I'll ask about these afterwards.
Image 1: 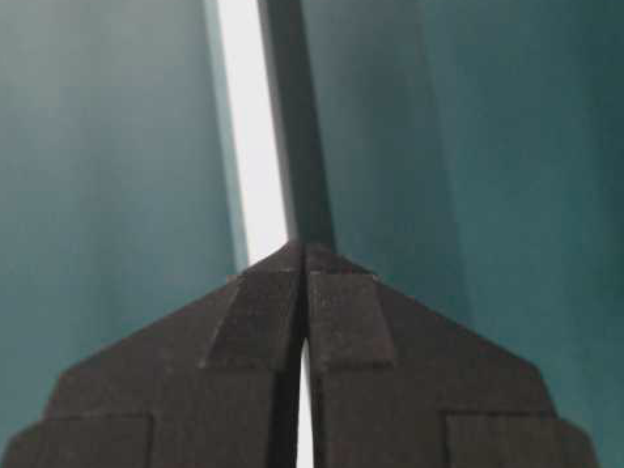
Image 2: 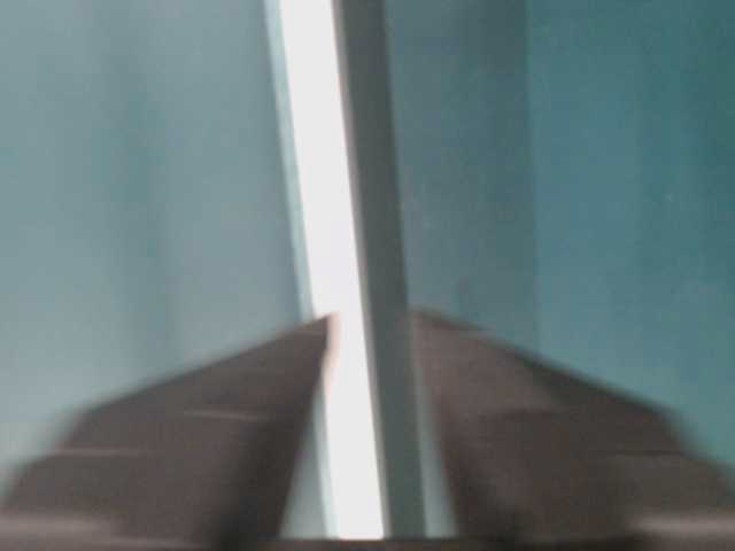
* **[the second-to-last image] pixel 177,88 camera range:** 0.377 m
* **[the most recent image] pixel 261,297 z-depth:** 0.297 m
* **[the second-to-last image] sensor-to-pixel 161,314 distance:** 0.361 m
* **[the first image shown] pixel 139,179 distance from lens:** 0.372 m
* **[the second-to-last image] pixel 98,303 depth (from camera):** 0.364 m
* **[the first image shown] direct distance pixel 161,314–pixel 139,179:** 0.060 m
